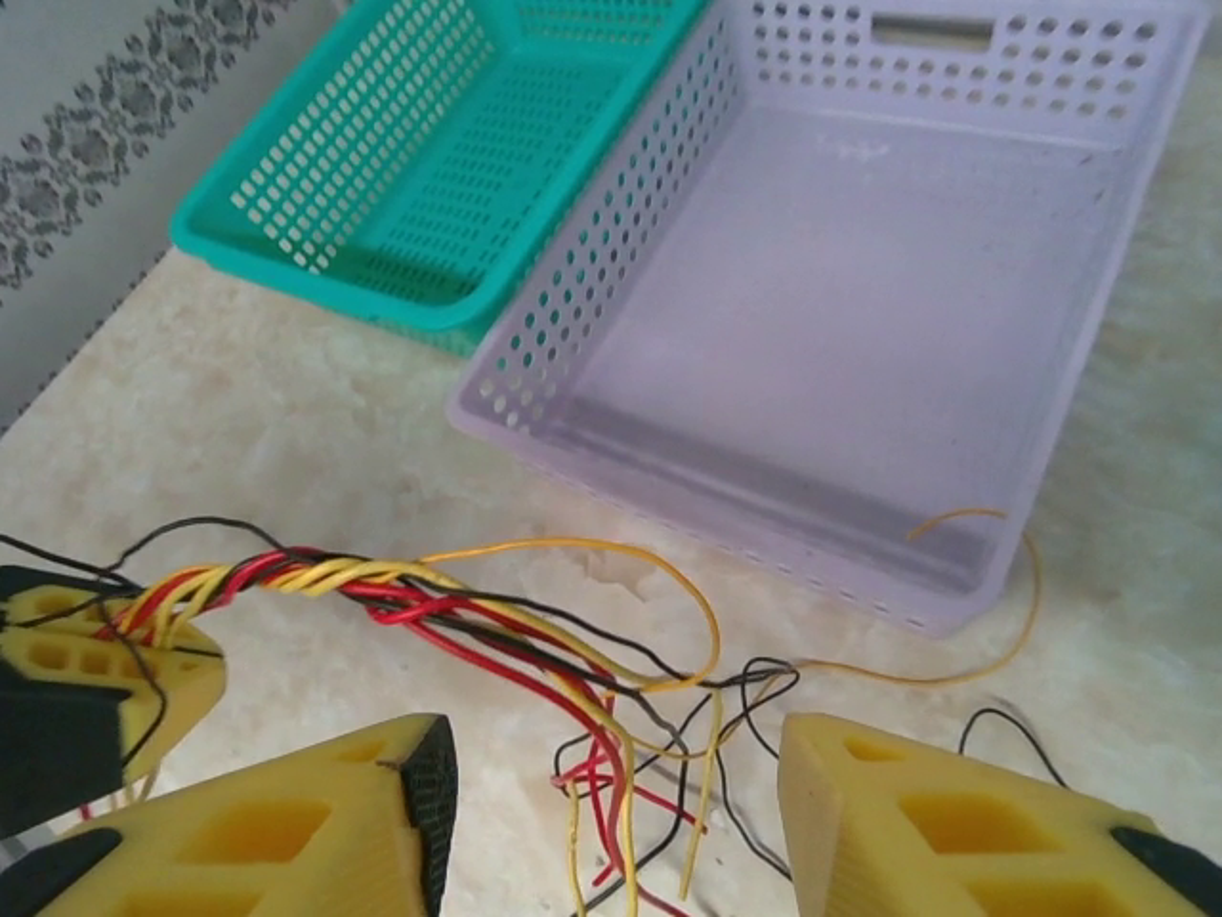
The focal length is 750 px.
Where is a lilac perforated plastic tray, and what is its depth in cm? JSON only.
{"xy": [799, 335], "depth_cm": 42.2}
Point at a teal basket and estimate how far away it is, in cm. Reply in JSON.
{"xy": [396, 190], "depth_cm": 57.2}
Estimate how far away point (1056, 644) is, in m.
0.319
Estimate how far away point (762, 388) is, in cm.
41.3
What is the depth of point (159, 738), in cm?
22.8
